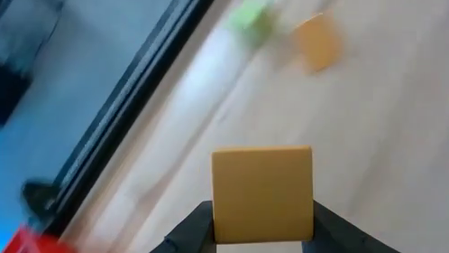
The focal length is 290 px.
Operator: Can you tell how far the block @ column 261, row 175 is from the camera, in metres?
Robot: 0.090 m
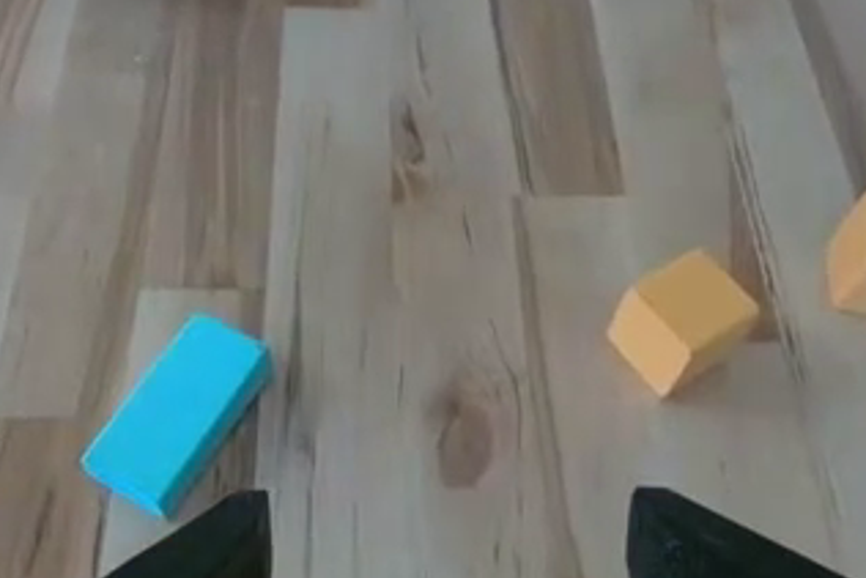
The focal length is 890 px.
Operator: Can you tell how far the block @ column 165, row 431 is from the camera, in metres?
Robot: 0.264 m
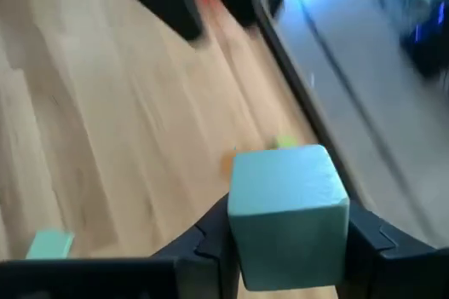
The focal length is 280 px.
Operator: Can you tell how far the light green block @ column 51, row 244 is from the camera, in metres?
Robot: 0.258 m
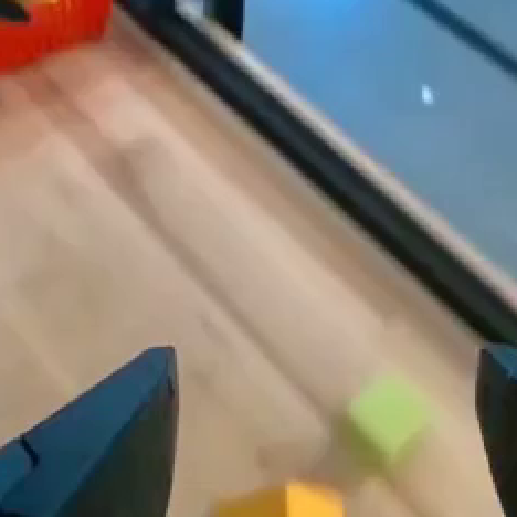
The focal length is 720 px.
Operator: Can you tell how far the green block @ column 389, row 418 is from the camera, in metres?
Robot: 0.317 m
